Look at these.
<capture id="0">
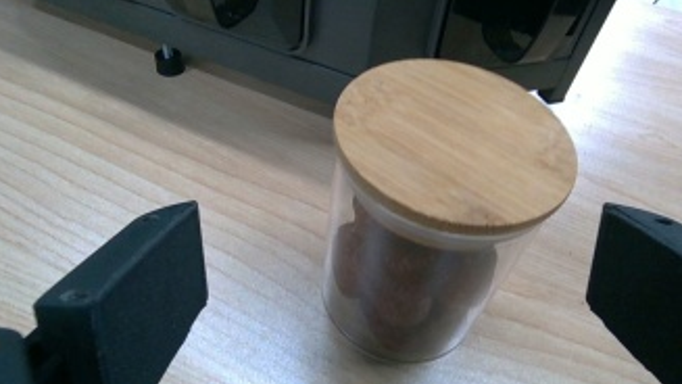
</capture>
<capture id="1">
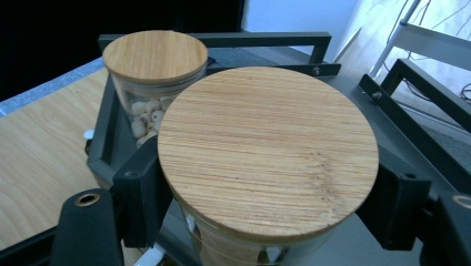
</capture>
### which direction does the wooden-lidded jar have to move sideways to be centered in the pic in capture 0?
Left.

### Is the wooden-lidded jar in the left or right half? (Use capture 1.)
Left.

